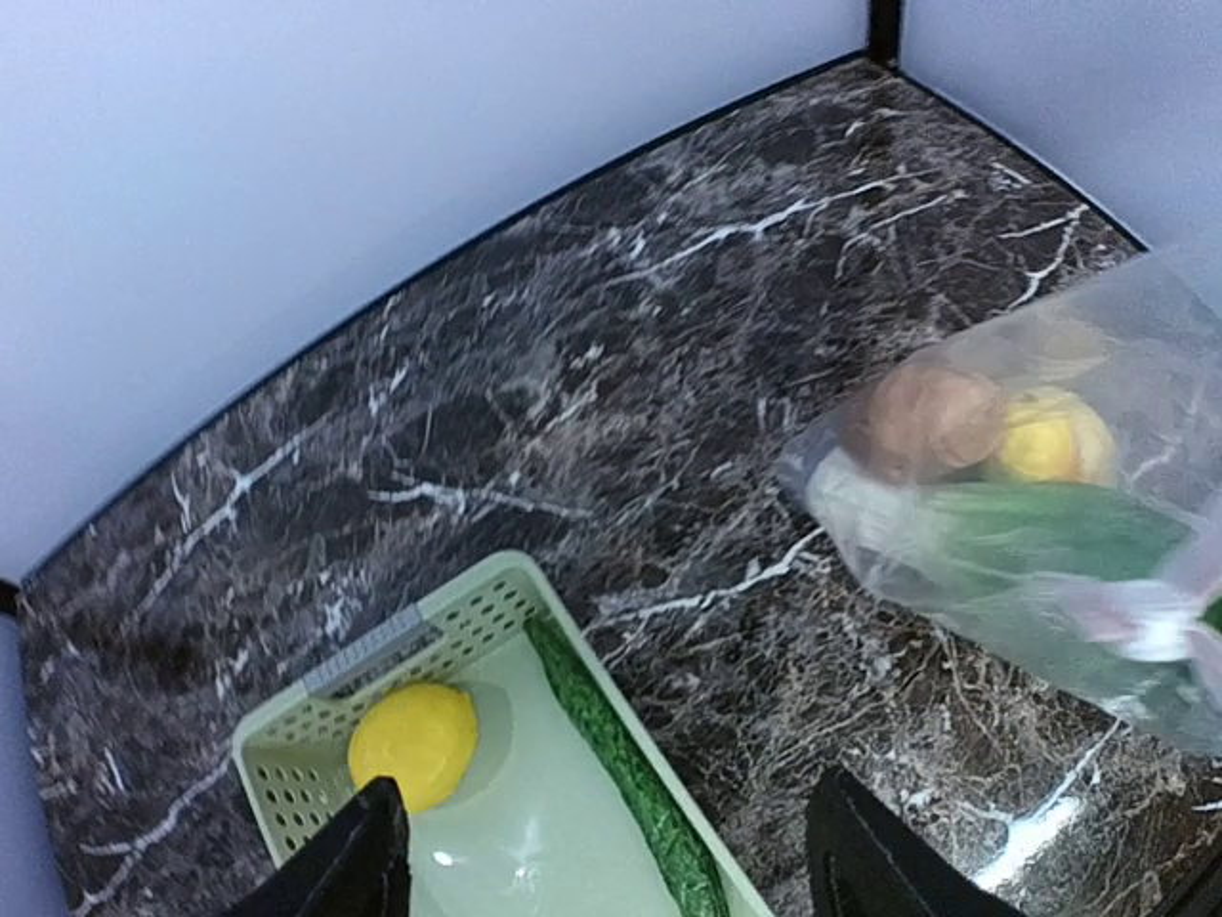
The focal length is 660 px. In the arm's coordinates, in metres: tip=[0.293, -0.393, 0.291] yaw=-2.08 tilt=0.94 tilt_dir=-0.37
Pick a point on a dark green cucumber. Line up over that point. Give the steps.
Dark green cucumber: at (684, 860)
Where the gripper would land: (692, 794)
Gap right in the picture ≈ -0.009 m
Gap up in the picture ≈ -0.035 m
Picture right, in the arm's axes = (cos(yaw), sin(yaw)) = (cos(-2.08), sin(-2.08)) = (-0.487, -0.873)
Picture up, in the arm's axes = (-sin(yaw), cos(yaw)) = (0.873, -0.487)
Move = gap right × picture right + gap up × picture up = -0.009 × (-0.487, -0.873) + (-0.035) × (0.873, -0.487) = (-0.026, 0.025) m
Goal = tip + move = (0.293, -0.393) + (-0.026, 0.025) = (0.267, -0.368) m
Distance to move = √((-0.026)² + 0.025²) = 0.036 m
Lined up to begin with (within 0.02 m)? 0.036 ≥ 0.02, so no
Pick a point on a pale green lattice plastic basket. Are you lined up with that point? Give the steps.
Pale green lattice plastic basket: at (461, 635)
Where the gripper would land: (692, 794)
Gap right in the picture ≈ -0.125 m
Gap up in the picture ≈ 0.088 m
Picture right, in the arm's axes = (cos(yaw), sin(yaw)) = (cos(-2.08), sin(-2.08)) = (-0.487, -0.873)
Picture up, in the arm's axes = (-sin(yaw), cos(yaw)) = (0.873, -0.487)
Move = gap right × picture right + gap up × picture up = -0.125 × (-0.487, -0.873) + 0.088 × (0.873, -0.487) = (0.138, 0.066) m
Goal = tip + move = (0.293, -0.393) + (0.138, 0.066) = (0.431, -0.327) m
Distance to move = √(0.138² + 0.066²) = 0.153 m
Lined up (within 0.02 m)? 0.153 ≥ 0.02, so no
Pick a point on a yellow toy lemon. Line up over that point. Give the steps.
Yellow toy lemon: at (417, 736)
Where the gripper would land: (692, 794)
Gap right in the picture ≈ -0.146 m
Gap up in the picture ≈ 0.030 m
Picture right, in the arm's axes = (cos(yaw), sin(yaw)) = (cos(-2.08), sin(-2.08)) = (-0.487, -0.873)
Picture up, in the arm's axes = (-sin(yaw), cos(yaw)) = (0.873, -0.487)
Move = gap right × picture right + gap up × picture up = -0.146 × (-0.487, -0.873) + 0.030 × (0.873, -0.487) = (0.097, 0.113) m
Goal = tip + move = (0.293, -0.393) + (0.097, 0.113) = (0.390, -0.280) m
Distance to move = √(0.097² + 0.113²) = 0.149 m
Lined up to begin with (within 0.02 m)? 0.149 ≥ 0.02, so no
